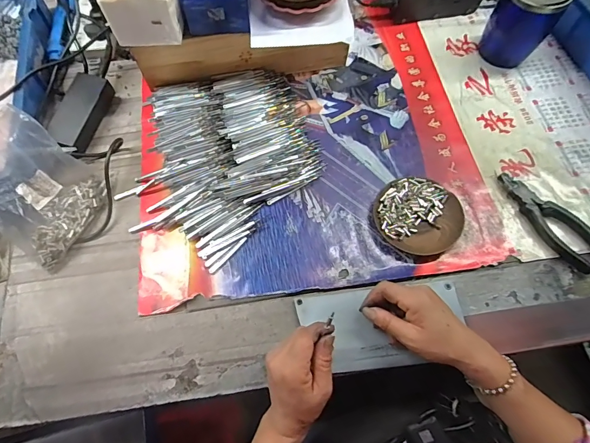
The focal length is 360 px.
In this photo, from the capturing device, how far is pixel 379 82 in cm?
62.0

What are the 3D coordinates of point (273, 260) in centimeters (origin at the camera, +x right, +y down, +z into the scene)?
(-3.0, 5.3, 49.7)

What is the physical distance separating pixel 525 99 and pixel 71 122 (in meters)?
0.718

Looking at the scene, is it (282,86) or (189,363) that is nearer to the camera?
(189,363)

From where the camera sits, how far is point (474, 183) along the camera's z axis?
55.1cm

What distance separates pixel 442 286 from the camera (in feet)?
1.578

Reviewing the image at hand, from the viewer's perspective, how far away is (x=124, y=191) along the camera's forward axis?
0.539 metres

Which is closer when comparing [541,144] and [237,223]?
[237,223]

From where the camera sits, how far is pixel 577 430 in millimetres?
391

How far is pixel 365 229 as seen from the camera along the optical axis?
1.704ft

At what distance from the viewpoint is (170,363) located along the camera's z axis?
440 millimetres

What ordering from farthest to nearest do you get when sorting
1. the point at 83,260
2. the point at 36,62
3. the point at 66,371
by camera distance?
the point at 36,62 → the point at 83,260 → the point at 66,371

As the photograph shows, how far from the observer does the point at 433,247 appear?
50.4cm

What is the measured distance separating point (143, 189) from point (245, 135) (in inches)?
6.80

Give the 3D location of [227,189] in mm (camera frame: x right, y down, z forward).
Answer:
(-99, -46, 518)

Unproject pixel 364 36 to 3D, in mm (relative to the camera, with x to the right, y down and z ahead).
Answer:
(120, -329, 657)

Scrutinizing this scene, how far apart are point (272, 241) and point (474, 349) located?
267mm

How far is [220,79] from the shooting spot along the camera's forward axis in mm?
594

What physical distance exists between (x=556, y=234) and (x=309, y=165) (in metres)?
0.343

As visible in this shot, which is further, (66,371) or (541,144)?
(541,144)

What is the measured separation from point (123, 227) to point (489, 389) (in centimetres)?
49.6

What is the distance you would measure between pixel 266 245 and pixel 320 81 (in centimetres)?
30.5

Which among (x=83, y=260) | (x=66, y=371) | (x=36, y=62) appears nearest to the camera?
(x=66, y=371)
